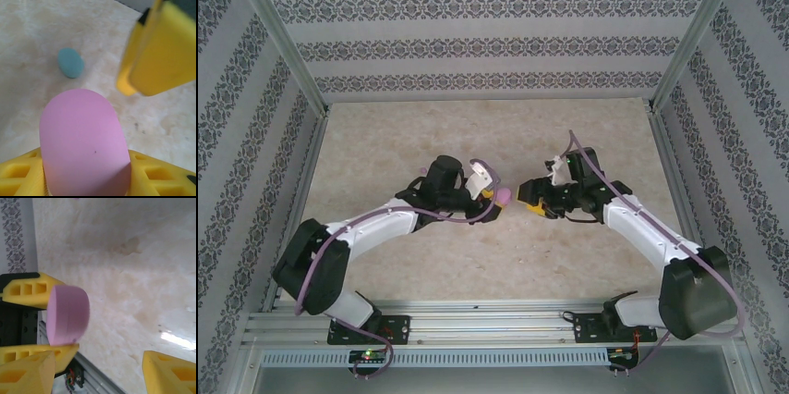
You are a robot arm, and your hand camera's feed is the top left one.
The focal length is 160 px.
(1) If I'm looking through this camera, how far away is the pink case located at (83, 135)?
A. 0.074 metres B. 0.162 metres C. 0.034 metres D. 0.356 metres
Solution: A
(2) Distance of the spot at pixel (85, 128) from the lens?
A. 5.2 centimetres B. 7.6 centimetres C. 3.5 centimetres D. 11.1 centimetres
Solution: B
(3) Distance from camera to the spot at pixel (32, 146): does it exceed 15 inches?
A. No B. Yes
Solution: A
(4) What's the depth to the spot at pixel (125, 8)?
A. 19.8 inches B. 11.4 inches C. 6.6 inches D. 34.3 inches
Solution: A
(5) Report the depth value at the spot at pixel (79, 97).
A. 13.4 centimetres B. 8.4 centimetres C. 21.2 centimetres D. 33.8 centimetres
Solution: B
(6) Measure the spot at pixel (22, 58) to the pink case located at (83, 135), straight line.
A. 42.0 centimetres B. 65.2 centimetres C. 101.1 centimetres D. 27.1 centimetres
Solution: D
